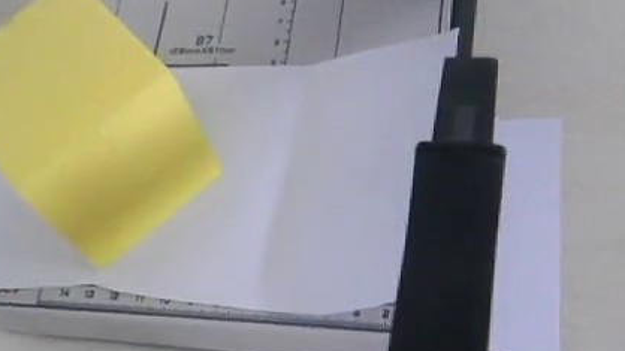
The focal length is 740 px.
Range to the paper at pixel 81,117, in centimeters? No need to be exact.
23 cm

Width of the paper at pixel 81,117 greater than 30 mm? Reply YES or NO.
YES

